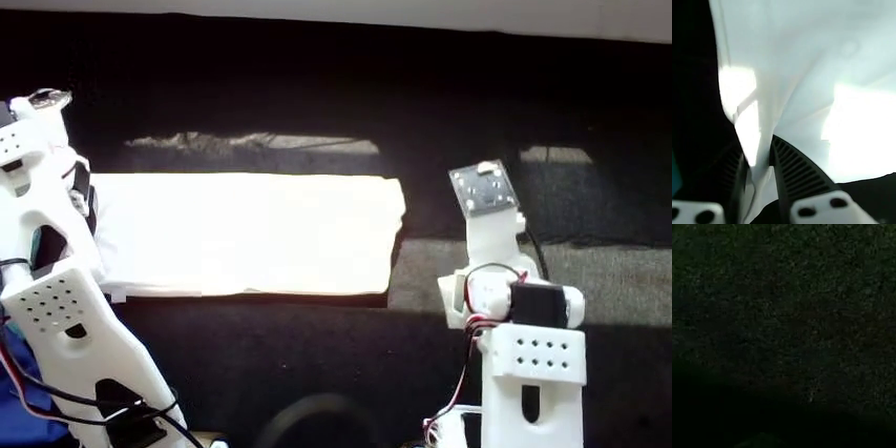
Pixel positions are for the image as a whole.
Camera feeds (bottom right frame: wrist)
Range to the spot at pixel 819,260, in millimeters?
The spot at pixel 819,260 appears at a camera distance of 197 millimeters.
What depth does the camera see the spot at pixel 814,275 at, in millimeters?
The distance from the camera to the spot at pixel 814,275 is 197 millimeters.
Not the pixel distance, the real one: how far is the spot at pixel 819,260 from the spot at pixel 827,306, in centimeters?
A string stretched from the spot at pixel 819,260 to the spot at pixel 827,306 would measure 1.8 centimeters.
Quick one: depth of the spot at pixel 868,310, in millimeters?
The spot at pixel 868,310 sits 197 millimeters from the camera.
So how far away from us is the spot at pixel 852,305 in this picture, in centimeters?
Measured from the camera, the spot at pixel 852,305 is 19.7 centimeters away.
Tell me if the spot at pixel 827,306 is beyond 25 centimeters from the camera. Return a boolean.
False
